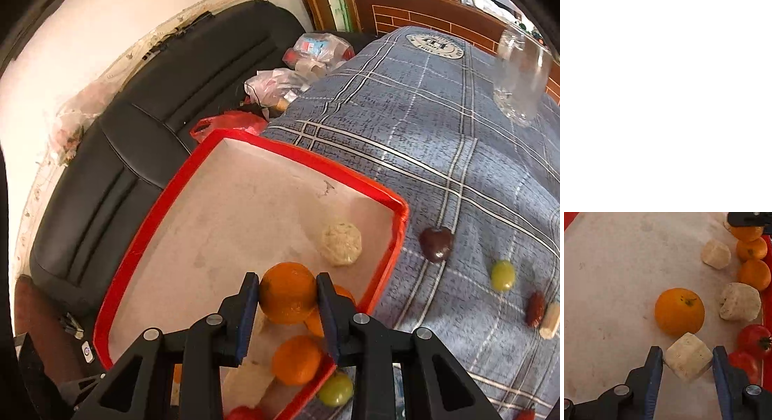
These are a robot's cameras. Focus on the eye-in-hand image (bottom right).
For the pale cube located at (687, 356), the width is 1.0 inches.
